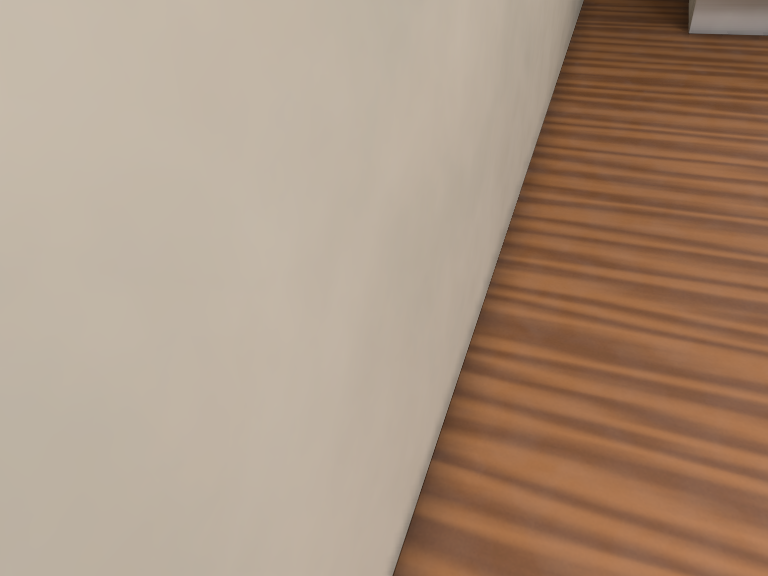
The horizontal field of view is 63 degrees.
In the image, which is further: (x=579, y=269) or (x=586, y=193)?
(x=586, y=193)

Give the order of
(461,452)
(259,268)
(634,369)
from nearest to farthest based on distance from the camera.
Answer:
(259,268)
(461,452)
(634,369)

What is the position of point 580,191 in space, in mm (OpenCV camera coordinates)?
(316, -155, 1001)

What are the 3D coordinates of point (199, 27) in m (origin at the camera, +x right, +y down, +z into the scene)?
(-0.060, -0.085, 0.202)

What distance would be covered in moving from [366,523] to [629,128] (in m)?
0.92

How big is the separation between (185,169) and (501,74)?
1.886 ft

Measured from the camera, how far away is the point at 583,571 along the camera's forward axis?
0.57 m

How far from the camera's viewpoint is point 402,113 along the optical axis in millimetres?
404

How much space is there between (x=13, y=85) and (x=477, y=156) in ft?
1.80

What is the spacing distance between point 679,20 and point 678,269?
0.90 m

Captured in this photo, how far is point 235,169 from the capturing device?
234mm

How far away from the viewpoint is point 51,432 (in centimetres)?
17.0

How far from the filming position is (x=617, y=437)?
26.30 inches

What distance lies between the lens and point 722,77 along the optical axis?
123.1 cm

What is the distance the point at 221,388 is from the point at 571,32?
1.43 m

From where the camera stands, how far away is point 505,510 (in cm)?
62.1

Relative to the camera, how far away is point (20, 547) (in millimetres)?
166

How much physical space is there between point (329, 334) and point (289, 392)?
0.05 meters

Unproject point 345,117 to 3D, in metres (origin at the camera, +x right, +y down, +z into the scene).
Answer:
(-0.020, -0.088, 0.321)

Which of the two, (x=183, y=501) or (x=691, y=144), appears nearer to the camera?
(x=183, y=501)

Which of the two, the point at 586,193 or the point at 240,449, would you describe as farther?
the point at 586,193

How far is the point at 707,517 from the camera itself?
1.953 ft

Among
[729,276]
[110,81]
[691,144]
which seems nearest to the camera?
[110,81]
